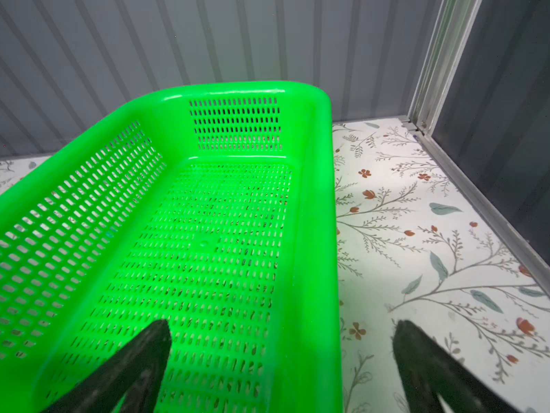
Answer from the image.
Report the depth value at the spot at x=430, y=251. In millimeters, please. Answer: 225 millimeters.
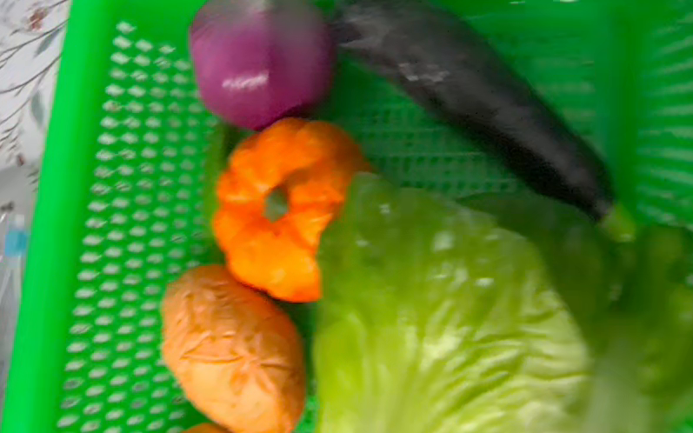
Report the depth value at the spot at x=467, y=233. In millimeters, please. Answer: 177 millimeters.
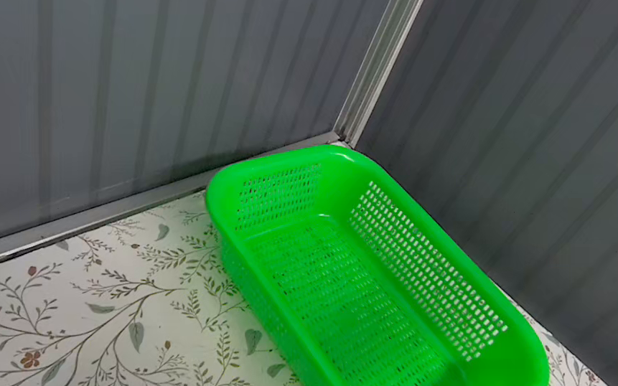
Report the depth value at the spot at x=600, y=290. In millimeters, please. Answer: 692 millimeters.
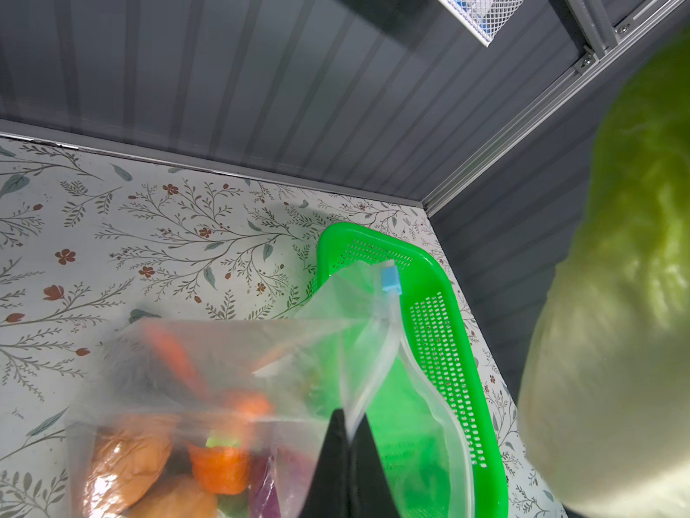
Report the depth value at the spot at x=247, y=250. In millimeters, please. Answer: 439 millimeters.
